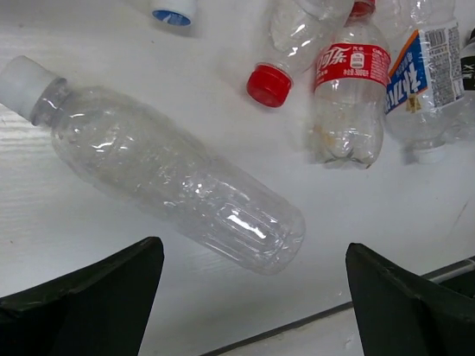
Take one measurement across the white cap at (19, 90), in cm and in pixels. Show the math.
Actual size ≈ 3.3 cm
Opposite edges: (9, 107), (36, 63)
Size in the image = sqrt((36 - 9)^2 + (107 - 63)^2) = 52 px
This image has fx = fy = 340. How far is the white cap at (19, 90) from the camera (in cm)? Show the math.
Depth = focal length * actual size / size in the image = 340 * 3.3 / 52 = 21.6 cm
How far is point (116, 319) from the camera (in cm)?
10.7
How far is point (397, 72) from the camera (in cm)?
31.6
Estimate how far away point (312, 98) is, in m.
0.32
